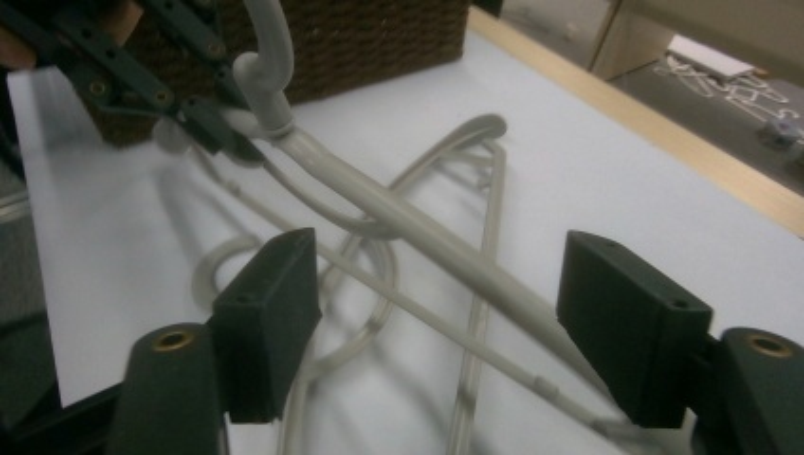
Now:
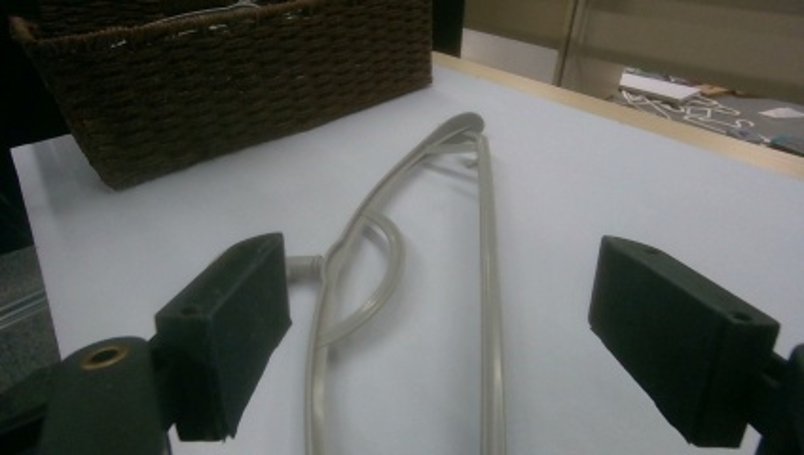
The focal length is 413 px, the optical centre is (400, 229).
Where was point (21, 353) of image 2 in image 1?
[27, 246]
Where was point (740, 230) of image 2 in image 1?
[738, 301]
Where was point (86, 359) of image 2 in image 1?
on the gripper
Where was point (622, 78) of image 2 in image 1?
[673, 42]
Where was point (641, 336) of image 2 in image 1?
on the gripper
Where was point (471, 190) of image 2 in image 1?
[478, 207]
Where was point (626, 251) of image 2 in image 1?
on the gripper
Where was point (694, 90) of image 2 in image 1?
[747, 67]
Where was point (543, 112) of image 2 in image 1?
[572, 116]
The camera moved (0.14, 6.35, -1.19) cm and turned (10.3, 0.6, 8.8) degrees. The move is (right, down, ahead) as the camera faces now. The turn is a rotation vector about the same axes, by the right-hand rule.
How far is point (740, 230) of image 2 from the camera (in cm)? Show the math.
Match in image 1: (738, 301)
Lens distortion: small
Without the rotation = (738, 301) rotated by (-10.3, -0.6, -8.8) degrees = (756, 324)
Disparity in y = 324 - 230 = 94 px
Pixels from centre = 324 - 229 = 95 px
Depth = (focal length × move down - pixels from centre × move ahead) / disparity = (413 × 6.35 - 95 × (-1.19)) / 94 = (2622.55 - (-113.05)) / 94 = 2735.6 / 94 = 29.1 cm
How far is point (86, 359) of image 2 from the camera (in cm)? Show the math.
Match in image 1: it moves with the camera, so can't triangulate
Estimated depth ≈ 6.2 cm
